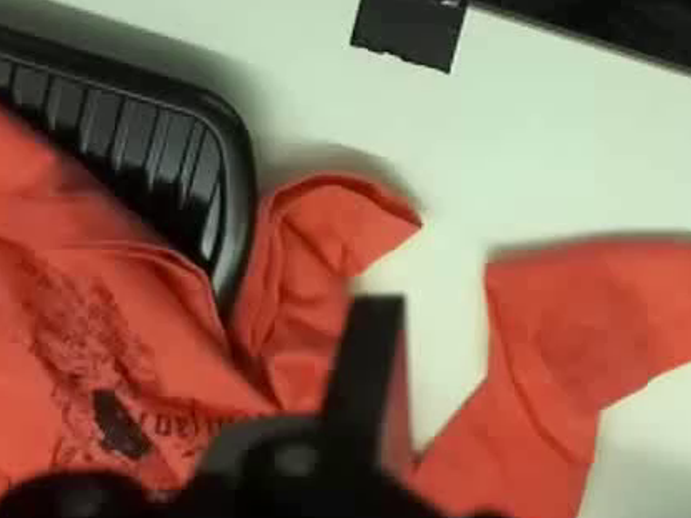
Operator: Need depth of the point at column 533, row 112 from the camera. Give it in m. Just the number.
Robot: 0.59
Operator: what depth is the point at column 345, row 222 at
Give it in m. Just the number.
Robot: 0.60
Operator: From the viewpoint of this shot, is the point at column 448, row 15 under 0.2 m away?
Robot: no
